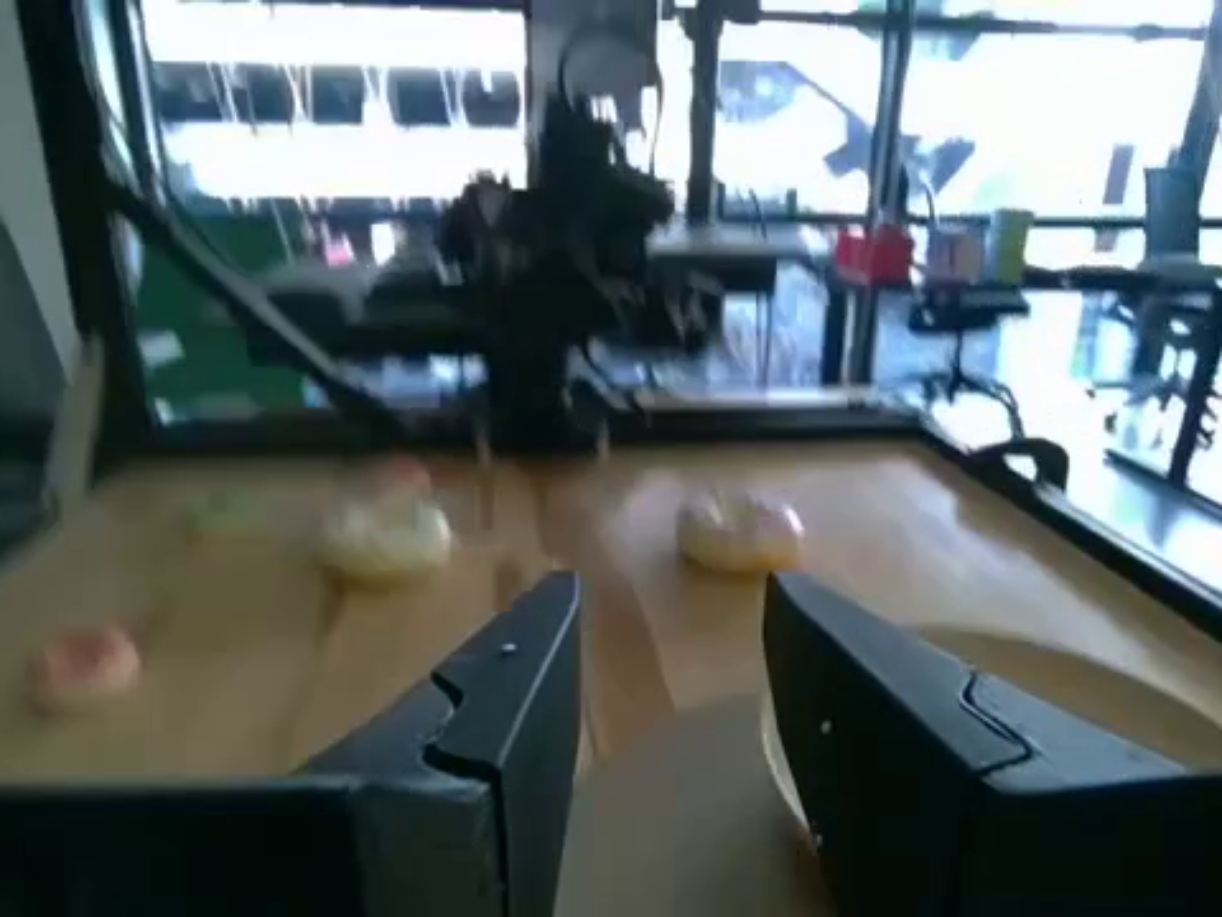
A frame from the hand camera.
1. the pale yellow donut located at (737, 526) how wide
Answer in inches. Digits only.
3.1
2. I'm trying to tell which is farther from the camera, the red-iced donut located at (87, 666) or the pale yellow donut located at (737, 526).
pale yellow donut
